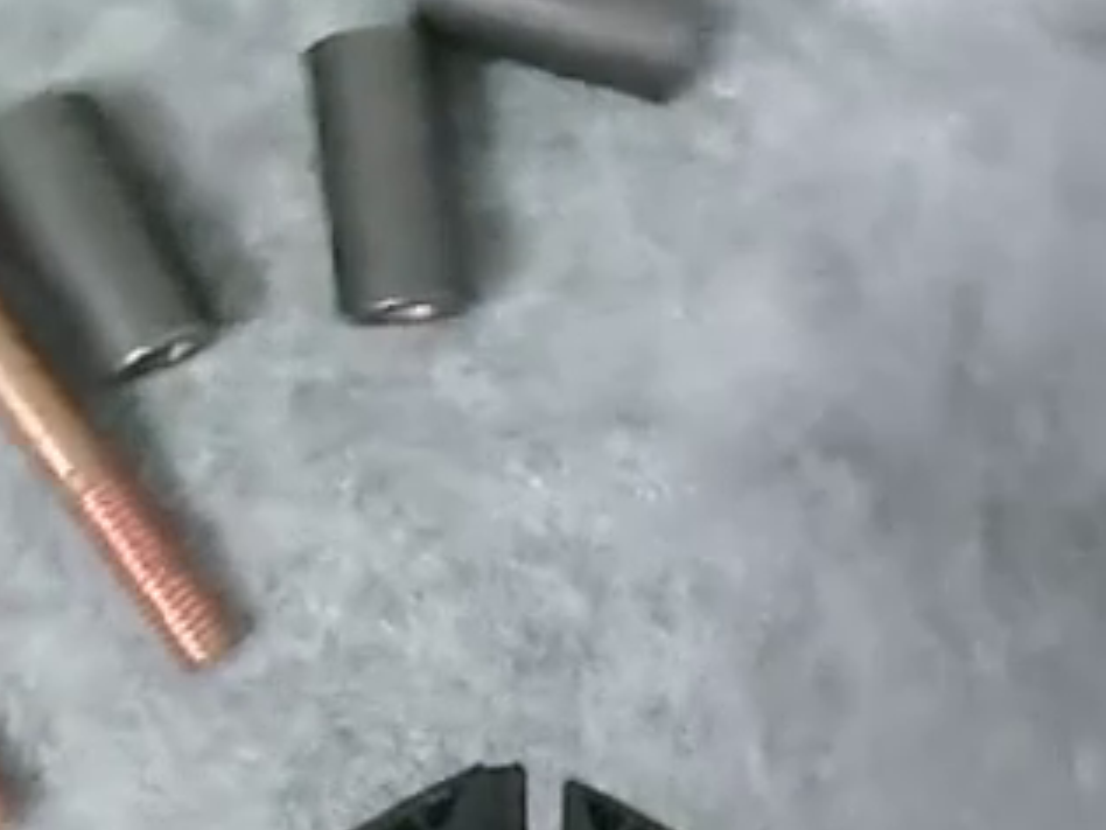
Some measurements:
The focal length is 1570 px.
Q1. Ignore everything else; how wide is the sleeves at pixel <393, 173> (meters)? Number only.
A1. 0.015

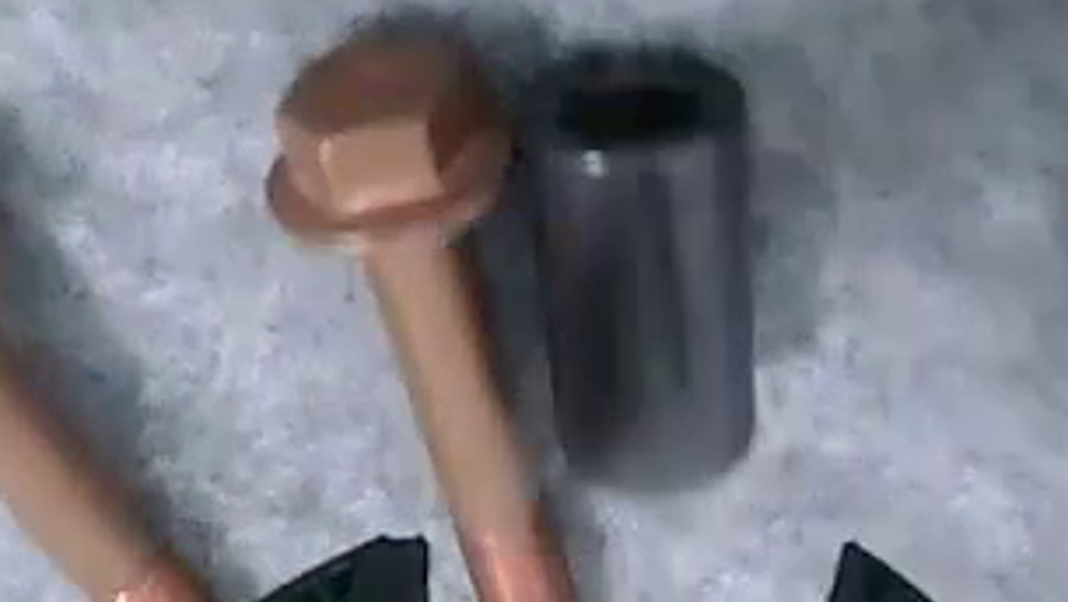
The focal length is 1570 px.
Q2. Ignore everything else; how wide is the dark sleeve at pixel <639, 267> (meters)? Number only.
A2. 0.017

